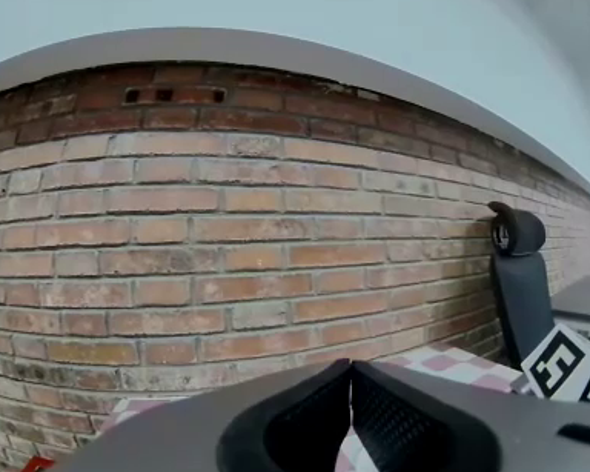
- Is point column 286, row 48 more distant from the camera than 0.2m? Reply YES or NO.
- YES
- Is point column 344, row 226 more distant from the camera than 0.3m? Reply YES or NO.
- YES
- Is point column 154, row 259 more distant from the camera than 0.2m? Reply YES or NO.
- YES
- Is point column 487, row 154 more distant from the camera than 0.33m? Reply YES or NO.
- YES
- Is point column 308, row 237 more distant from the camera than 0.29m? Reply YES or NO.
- YES
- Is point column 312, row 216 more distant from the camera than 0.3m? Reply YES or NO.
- YES
